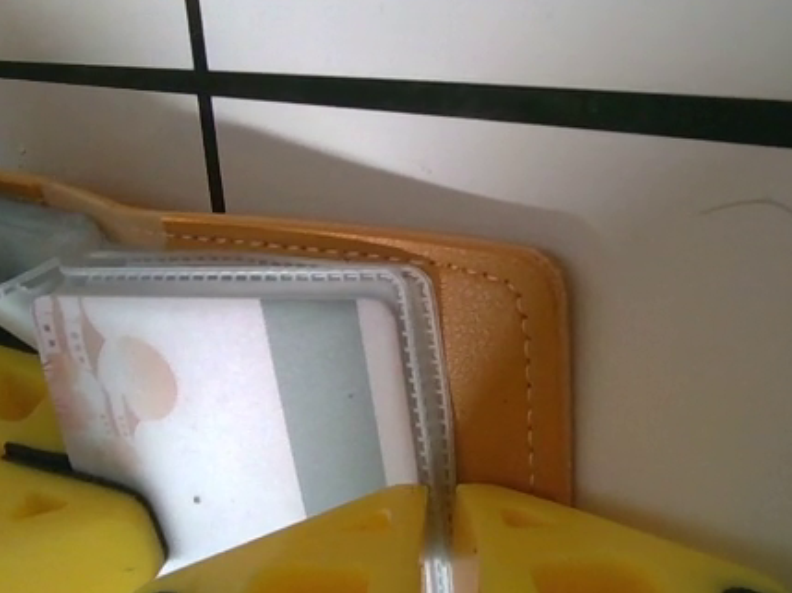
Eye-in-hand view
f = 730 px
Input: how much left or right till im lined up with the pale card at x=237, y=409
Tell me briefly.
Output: Should be 2.9 centimetres left.
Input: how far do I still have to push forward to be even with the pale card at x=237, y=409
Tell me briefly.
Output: Around 1.0 centimetres to go.
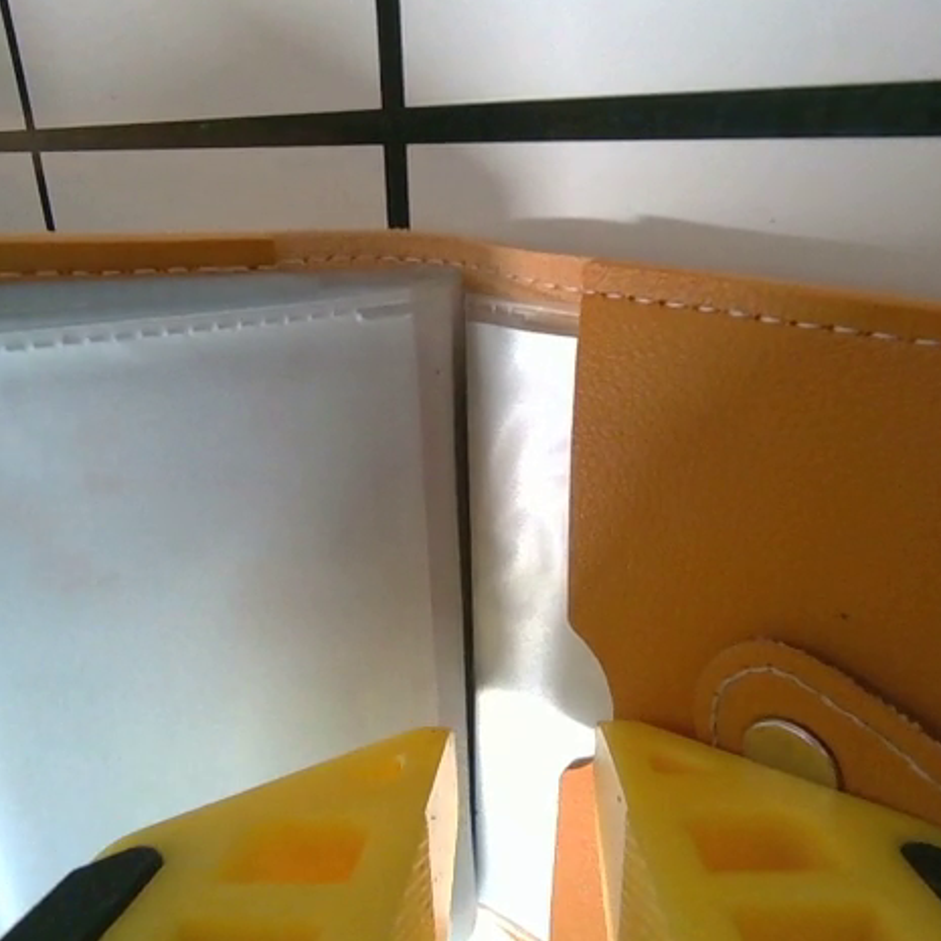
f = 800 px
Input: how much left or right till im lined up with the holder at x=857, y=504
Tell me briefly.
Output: Should be 2.7 centimetres right.
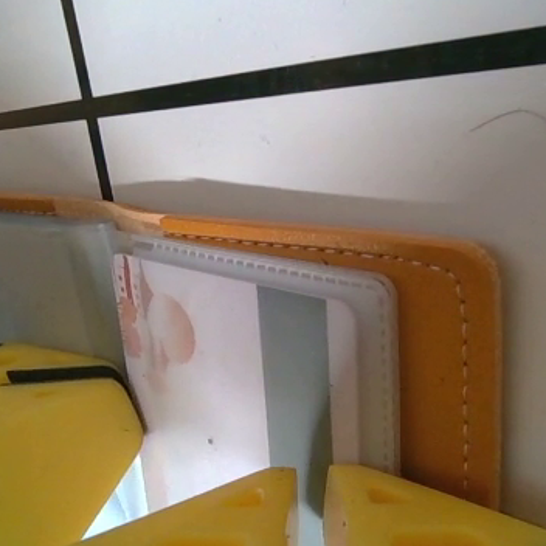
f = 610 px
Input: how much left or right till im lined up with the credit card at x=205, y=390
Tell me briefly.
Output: Should be 2.0 centimetres left.
